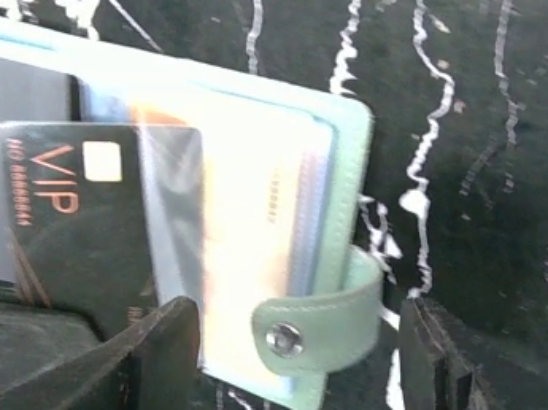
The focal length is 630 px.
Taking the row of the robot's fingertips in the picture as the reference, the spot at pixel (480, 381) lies below it.
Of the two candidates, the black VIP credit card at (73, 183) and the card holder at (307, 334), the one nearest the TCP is the card holder.
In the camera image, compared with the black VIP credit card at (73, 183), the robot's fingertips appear lower.
